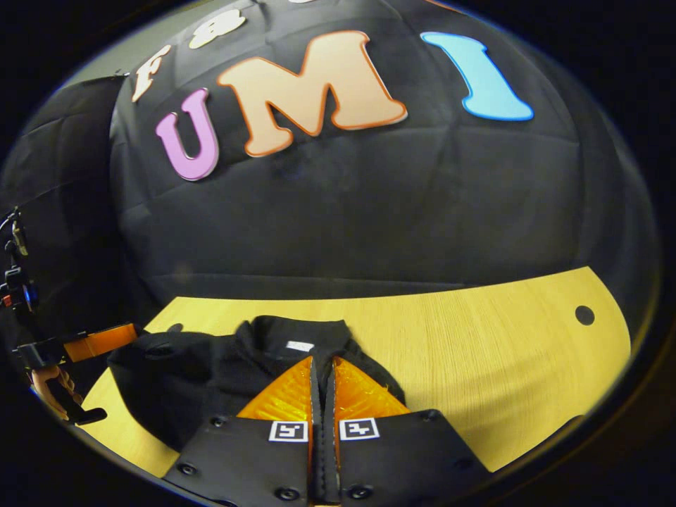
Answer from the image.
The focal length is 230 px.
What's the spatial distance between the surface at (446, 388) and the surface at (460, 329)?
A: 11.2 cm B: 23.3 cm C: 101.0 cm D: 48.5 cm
A
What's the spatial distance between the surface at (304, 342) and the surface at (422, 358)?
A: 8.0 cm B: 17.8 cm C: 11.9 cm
B
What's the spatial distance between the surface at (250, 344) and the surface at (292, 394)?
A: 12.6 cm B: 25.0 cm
B
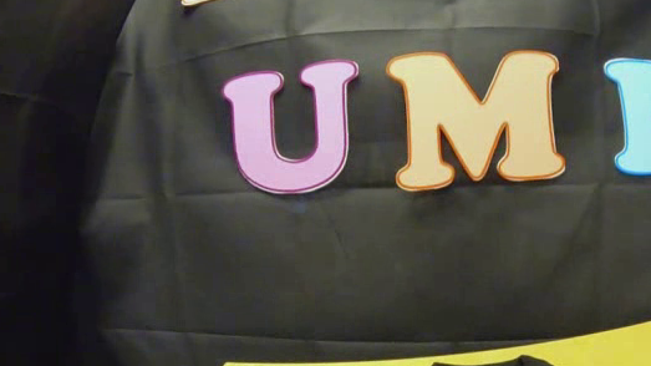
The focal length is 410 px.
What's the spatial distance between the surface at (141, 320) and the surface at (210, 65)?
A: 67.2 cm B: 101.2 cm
A
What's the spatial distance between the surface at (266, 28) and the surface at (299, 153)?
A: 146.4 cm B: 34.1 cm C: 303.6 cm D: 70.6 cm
B
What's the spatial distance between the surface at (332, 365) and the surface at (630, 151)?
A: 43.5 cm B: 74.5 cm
B
